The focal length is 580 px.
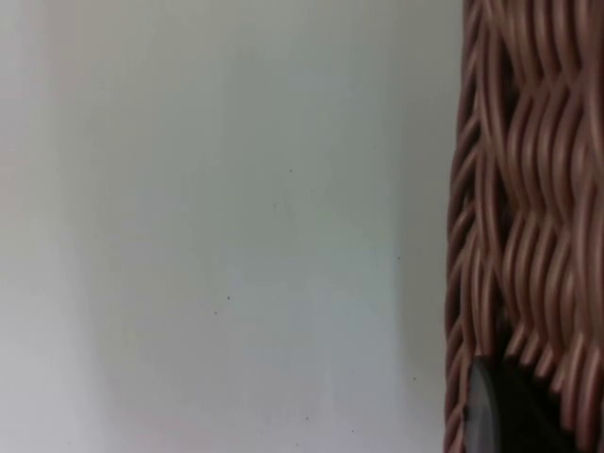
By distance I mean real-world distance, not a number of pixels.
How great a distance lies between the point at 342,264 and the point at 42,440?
0.14 m

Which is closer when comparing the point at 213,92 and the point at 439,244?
the point at 213,92

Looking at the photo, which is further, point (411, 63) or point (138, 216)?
point (411, 63)

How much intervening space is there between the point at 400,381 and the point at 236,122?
0.469ft

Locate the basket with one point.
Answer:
(528, 209)

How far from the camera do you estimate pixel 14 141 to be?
0.21 metres

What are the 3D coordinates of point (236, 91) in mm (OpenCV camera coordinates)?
(-29, -61, 241)

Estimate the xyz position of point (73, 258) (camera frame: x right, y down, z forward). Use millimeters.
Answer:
(-88, 8, 221)

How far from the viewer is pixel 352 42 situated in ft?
0.85

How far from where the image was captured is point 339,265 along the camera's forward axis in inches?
10.33

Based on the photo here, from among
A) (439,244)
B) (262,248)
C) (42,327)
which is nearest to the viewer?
(42,327)

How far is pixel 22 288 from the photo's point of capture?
215mm

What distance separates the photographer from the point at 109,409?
228 millimetres

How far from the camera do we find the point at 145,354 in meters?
0.23

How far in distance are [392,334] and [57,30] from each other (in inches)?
7.47

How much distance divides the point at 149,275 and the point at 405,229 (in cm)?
11.9

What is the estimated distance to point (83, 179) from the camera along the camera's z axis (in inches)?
8.70

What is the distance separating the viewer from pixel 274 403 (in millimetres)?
253
